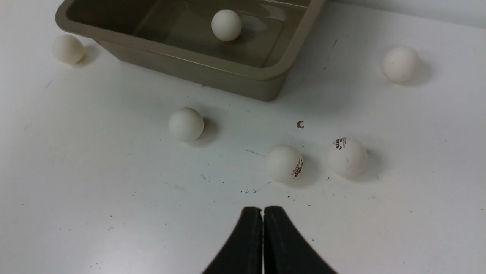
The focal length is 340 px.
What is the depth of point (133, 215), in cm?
37.6
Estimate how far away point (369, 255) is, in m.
0.326
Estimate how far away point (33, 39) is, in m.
0.534
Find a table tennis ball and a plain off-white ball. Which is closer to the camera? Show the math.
Table tennis ball: pixel (226, 21), depth ≈ 44.7 cm
Plain off-white ball: pixel (402, 59), depth ≈ 38.2 cm
Depths: 38.2 < 44.7
Answer: plain off-white ball
